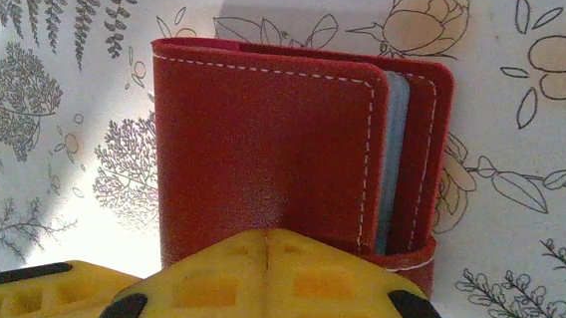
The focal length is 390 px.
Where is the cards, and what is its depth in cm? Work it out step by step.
Pixel: (395, 162)
Endpoints: (390, 222), (397, 73)
Size in the image = √((397 − 390)² + (222 − 73)²) = 149 px
Actual size ≈ 3.6 cm
Depth = focal length × actual size ÷ size in the image = 390 × 3.6 ÷ 149 = 9.4 cm
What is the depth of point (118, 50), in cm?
14.5
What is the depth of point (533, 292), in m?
0.087
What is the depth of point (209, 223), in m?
0.103
